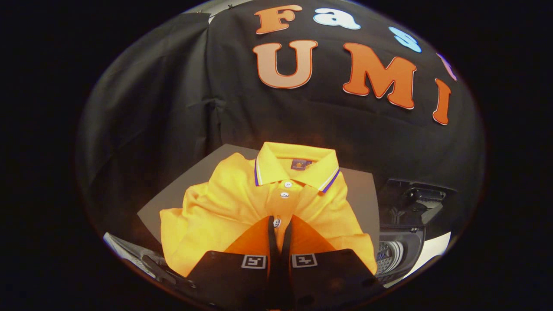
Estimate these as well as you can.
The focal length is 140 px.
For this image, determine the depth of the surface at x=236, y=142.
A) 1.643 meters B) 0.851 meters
B
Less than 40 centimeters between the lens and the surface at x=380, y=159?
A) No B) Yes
A
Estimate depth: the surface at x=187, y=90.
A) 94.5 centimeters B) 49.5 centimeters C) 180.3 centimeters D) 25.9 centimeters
B
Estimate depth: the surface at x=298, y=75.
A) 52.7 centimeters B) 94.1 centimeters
A
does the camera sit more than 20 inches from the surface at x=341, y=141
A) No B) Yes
B
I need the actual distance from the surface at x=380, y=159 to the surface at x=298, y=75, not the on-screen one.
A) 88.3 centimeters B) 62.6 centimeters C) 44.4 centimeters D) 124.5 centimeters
B
